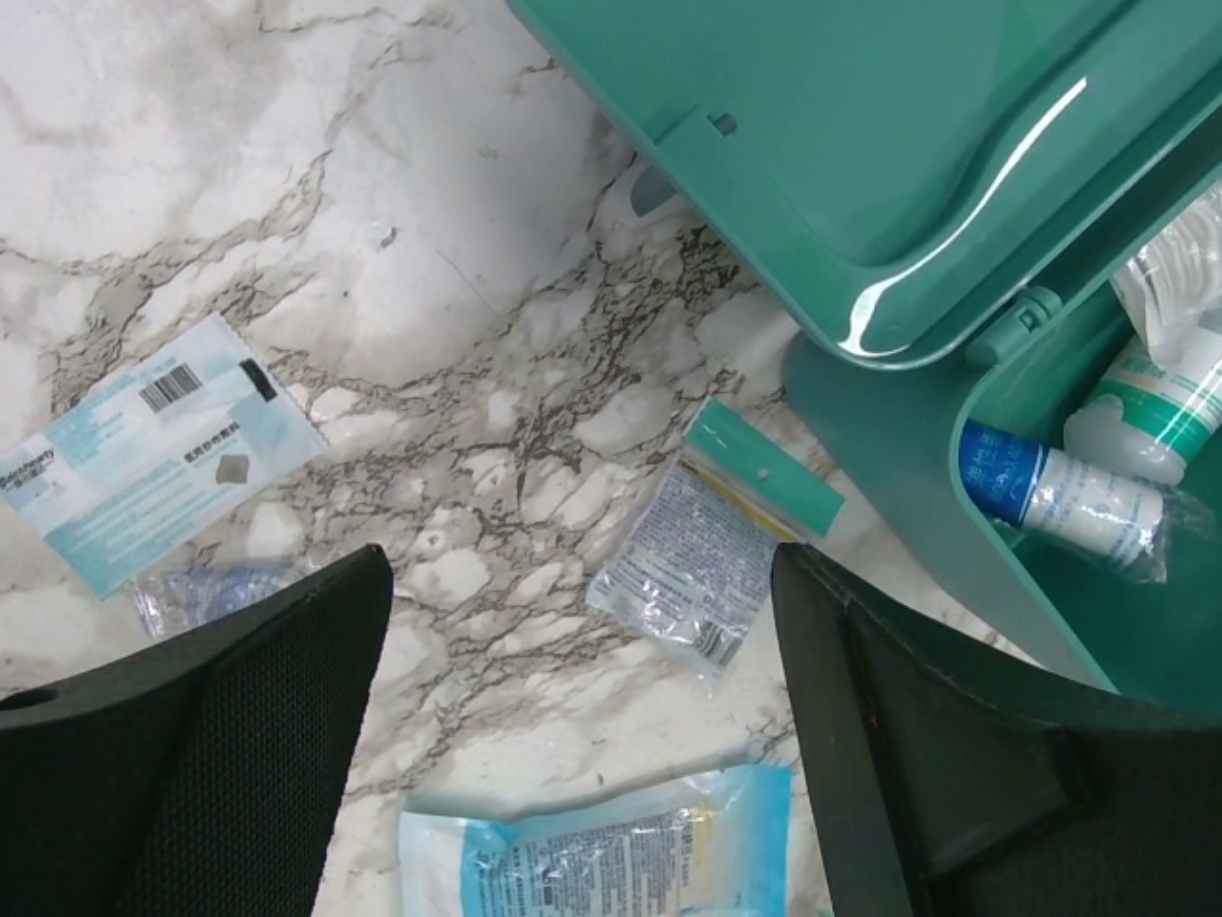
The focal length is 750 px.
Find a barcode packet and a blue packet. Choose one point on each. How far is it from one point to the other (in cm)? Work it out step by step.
Barcode packet: pixel (163, 449), depth ≈ 26.4 cm
Blue packet: pixel (602, 862), depth ≈ 31.7 cm
Offset in the image plane ≈ 23.3 cm
Depth offset = 31.7 - 26.4 = 5.3 cm
Straight-line distance = sqrt(offset in the image plane^2 + depth offset^2) = sqrt(23.3^2 + 5.3^2) = 23.9 cm
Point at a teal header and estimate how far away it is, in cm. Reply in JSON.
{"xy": [764, 469], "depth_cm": 30.7}
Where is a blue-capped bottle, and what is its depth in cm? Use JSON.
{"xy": [1054, 501], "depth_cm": 27.3}
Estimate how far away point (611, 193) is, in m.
0.271
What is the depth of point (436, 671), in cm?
30.7
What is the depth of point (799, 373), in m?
0.272
